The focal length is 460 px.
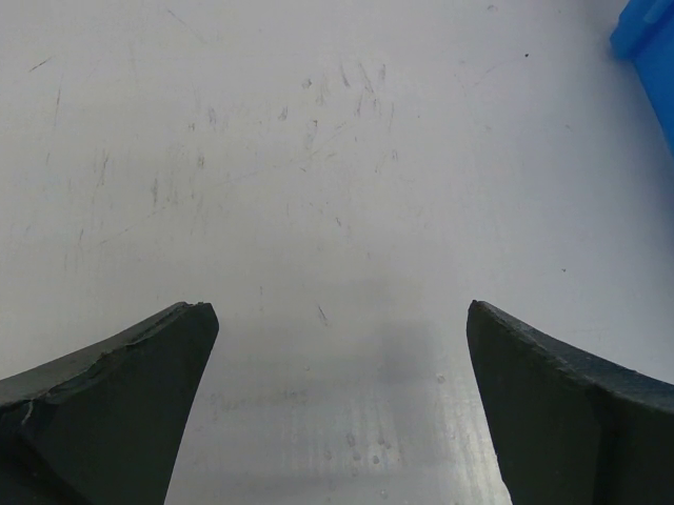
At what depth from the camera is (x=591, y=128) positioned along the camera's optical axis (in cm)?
23.2

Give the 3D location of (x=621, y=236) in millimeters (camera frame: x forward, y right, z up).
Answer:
(211, 133, 8)

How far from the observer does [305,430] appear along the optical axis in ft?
0.602

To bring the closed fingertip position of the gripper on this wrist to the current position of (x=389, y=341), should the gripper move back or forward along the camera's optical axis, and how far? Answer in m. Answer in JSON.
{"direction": "forward", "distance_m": 0.046}

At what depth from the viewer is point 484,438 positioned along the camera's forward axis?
0.181 m

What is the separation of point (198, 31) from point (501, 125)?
174 mm

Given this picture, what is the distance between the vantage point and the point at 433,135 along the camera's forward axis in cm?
23.1

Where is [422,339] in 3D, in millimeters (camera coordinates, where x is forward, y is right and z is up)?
(195, 37, -37)

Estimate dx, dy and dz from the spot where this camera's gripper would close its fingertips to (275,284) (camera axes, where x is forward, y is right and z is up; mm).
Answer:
(55, -26, 5)

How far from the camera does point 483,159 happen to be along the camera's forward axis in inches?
8.90

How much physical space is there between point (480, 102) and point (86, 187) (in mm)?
203

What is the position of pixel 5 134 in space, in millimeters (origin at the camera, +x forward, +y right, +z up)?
(233, -170, 61)

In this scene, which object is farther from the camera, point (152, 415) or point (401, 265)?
point (401, 265)

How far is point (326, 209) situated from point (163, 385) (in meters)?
0.122

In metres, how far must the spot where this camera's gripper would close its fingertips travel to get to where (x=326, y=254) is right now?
0.063

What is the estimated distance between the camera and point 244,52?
25.1 centimetres

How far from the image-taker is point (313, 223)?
0.215 meters

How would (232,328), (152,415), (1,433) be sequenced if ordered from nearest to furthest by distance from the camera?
1. (1,433)
2. (152,415)
3. (232,328)

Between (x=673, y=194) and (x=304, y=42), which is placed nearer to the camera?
(x=673, y=194)

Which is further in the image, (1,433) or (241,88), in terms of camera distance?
(241,88)

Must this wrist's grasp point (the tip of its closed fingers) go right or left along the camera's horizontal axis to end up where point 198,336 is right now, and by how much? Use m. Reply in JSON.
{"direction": "left", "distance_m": 0.043}

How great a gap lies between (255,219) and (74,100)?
12.2 centimetres

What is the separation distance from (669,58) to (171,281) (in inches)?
10.23

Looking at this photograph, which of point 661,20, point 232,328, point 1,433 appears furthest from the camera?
point 661,20

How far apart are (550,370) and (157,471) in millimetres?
95

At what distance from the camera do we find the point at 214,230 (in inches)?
8.42

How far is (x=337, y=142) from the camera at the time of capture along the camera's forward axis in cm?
23.0
